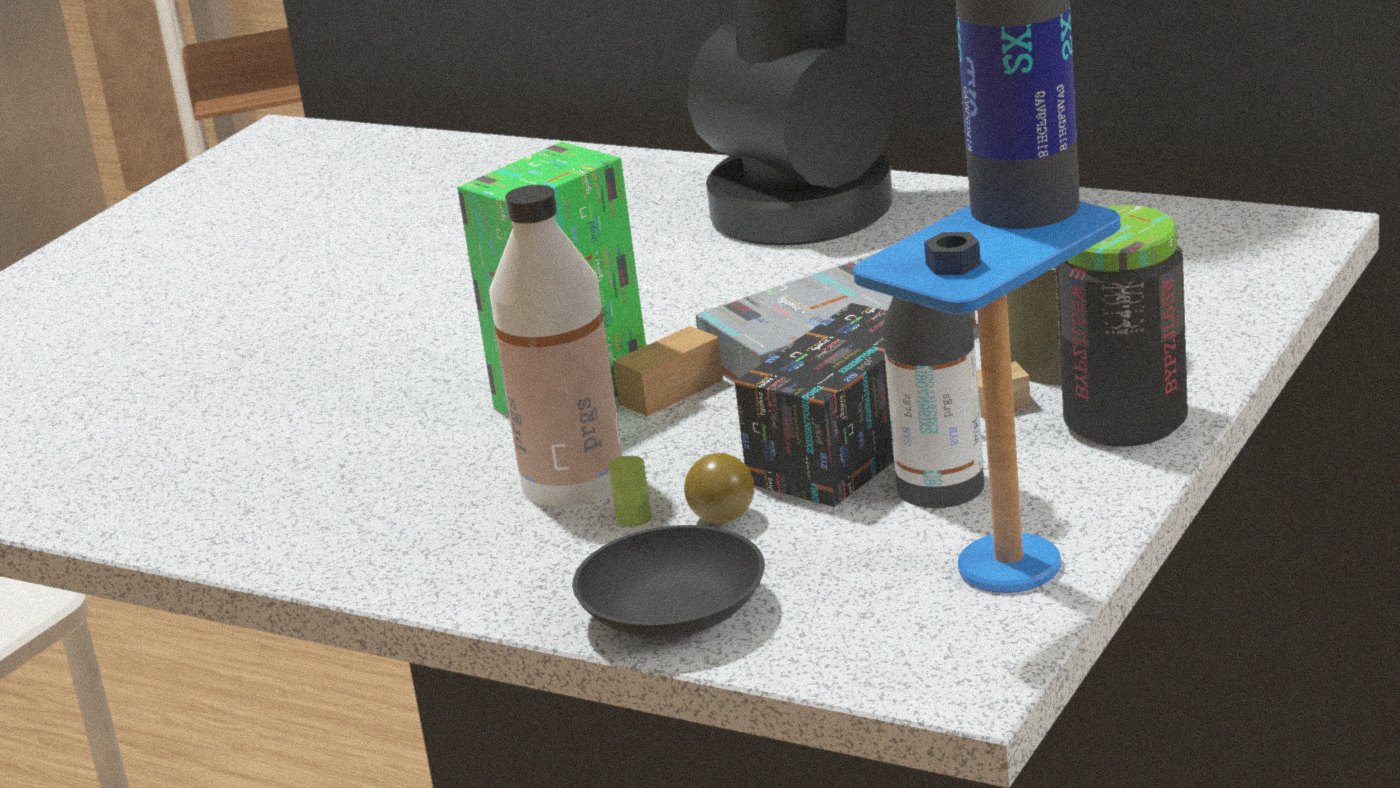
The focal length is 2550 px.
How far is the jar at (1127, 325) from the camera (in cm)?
153.8
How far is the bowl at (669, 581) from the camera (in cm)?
145.9
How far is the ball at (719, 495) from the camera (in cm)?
153.0
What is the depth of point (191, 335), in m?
1.897
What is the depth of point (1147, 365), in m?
1.550
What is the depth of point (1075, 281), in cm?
153.9
